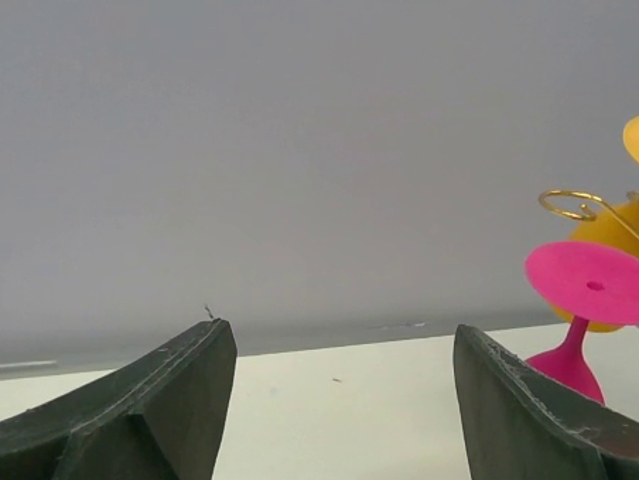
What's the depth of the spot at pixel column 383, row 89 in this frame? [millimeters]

Around 669 mm.

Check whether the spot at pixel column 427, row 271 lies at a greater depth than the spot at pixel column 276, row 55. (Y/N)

Y

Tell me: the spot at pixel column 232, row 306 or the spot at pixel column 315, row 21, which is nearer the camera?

It's the spot at pixel column 315, row 21.

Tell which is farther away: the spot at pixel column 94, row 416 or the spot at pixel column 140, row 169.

the spot at pixel column 140, row 169

